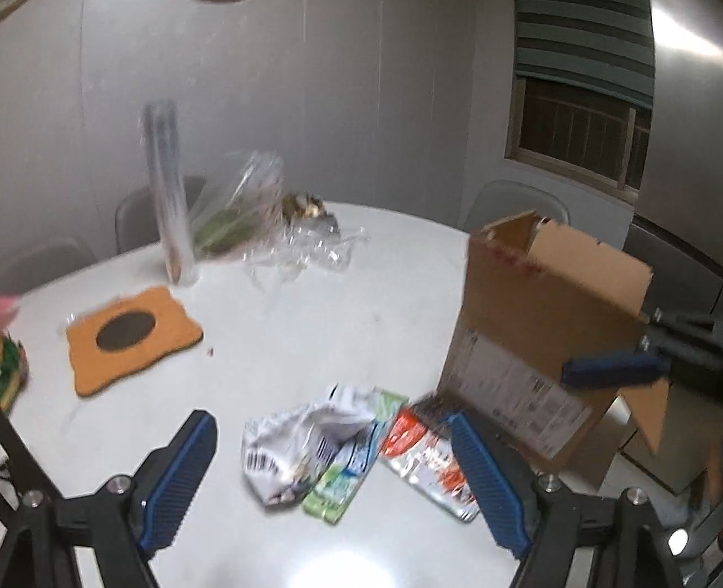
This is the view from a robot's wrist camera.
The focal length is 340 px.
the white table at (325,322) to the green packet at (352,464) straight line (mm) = 223
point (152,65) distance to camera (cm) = 73.7
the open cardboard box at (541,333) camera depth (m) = 0.223
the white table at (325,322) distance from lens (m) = 0.447
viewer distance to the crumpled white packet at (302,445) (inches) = 9.2
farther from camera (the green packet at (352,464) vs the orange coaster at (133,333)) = orange coaster
